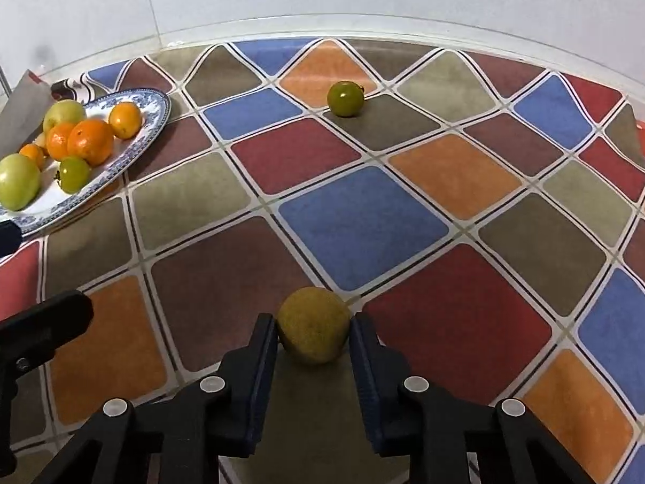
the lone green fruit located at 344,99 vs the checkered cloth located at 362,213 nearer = checkered cloth
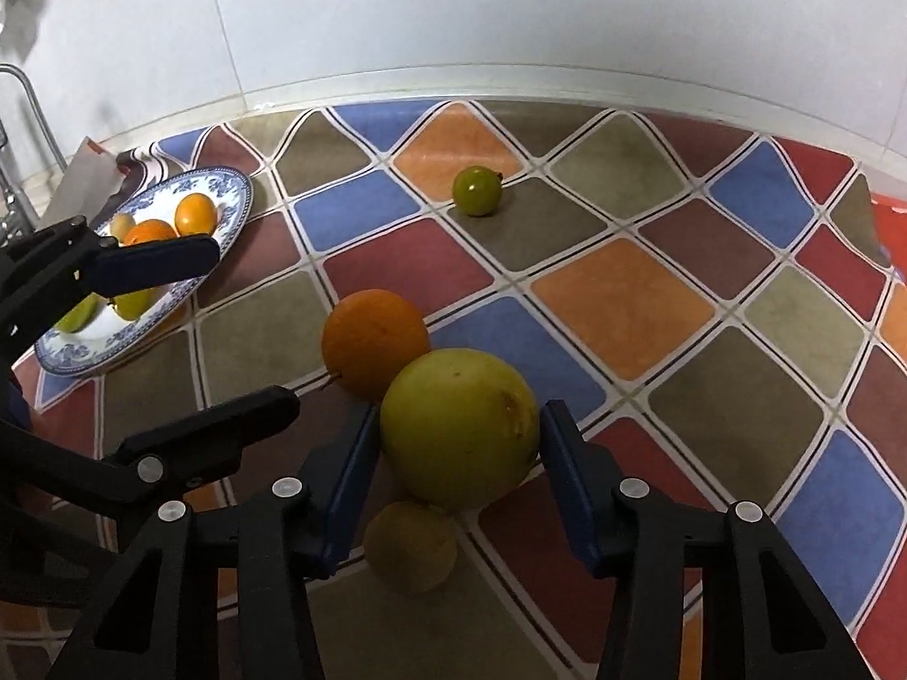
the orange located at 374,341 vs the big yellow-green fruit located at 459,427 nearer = big yellow-green fruit
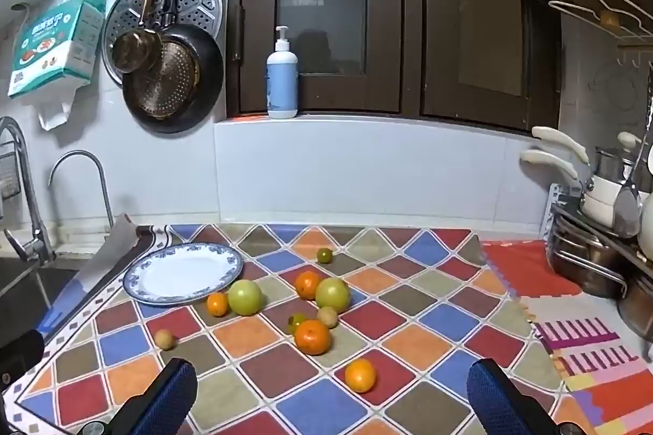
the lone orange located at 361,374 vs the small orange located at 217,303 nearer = lone orange
